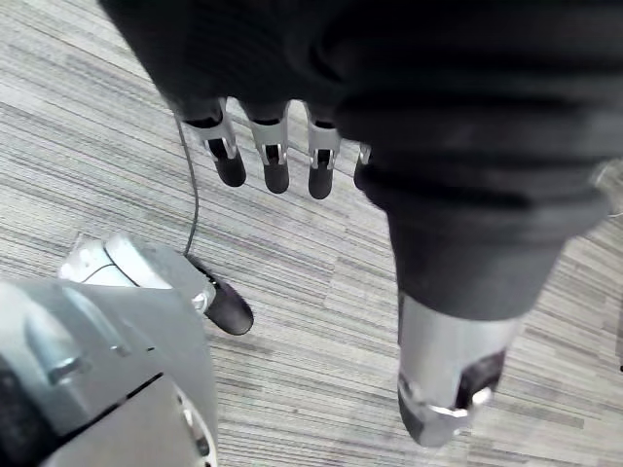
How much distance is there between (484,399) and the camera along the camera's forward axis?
100 mm

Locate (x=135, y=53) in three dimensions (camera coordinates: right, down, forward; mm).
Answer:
(-39, -41, 64)

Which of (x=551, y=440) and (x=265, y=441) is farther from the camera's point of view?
(x=551, y=440)

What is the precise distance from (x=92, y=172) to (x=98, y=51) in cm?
22.3

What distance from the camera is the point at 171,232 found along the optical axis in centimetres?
54.1

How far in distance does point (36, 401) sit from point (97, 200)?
504 mm

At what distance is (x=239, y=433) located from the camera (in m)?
0.546

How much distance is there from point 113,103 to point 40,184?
0.183 meters

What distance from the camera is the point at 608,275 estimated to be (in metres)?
0.921

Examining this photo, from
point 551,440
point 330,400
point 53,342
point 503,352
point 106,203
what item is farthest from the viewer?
point 551,440

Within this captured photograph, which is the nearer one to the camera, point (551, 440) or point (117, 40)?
point (117, 40)

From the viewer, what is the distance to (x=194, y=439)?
0.170 m

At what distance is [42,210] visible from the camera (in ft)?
1.581

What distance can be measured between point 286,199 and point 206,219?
0.533 ft

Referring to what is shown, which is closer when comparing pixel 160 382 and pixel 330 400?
pixel 160 382

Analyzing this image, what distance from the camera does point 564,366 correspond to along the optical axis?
83.1 centimetres

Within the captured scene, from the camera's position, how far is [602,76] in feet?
0.157

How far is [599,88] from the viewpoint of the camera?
45 millimetres

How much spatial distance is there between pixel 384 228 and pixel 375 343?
26.3 cm

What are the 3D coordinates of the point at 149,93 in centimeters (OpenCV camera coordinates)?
(-31.1, -27.4, 54.6)

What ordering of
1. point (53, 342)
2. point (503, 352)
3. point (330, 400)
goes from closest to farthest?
point (503, 352) < point (53, 342) < point (330, 400)

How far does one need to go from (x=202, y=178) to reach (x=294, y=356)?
0.395 m

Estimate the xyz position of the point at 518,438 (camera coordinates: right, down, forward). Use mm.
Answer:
(521, 510, 756)
